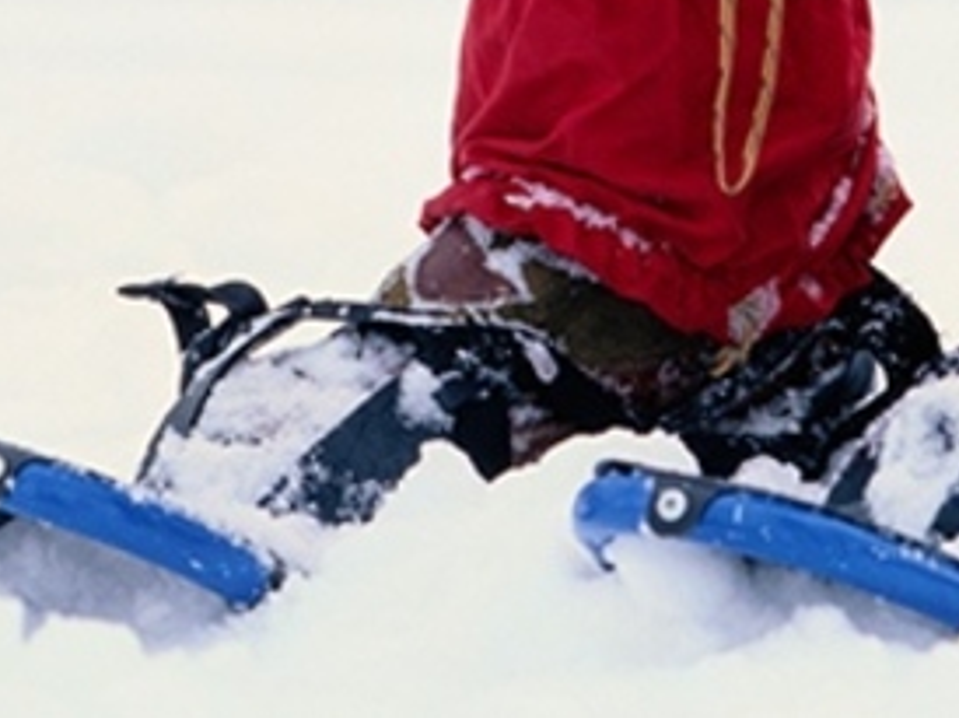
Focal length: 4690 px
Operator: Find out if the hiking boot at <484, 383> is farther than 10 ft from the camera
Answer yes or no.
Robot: No
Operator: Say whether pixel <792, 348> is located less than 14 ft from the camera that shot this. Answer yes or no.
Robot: Yes
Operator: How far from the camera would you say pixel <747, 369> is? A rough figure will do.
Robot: Pixel <747, 369> lies at roughly 6 ft from the camera.
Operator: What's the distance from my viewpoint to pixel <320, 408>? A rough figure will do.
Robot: The camera sees pixel <320, 408> at a depth of 6 ft.
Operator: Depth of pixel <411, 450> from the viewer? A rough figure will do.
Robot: The distance from the camera to pixel <411, 450> comes out to 6 ft.
